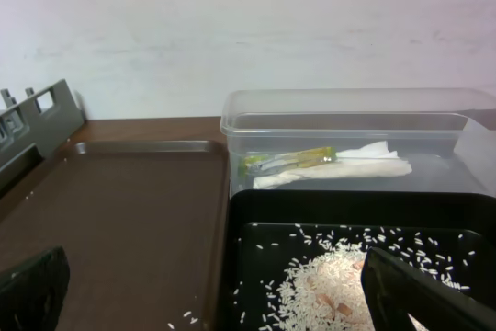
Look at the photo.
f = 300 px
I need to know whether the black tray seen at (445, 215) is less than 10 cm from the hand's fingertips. No.
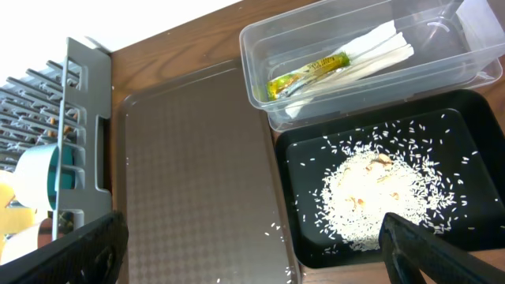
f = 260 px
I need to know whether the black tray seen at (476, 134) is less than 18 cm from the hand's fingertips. No.
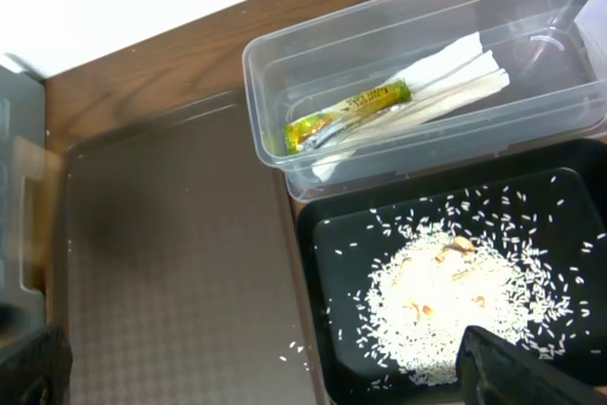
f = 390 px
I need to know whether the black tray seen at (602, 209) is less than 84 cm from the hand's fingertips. Yes.
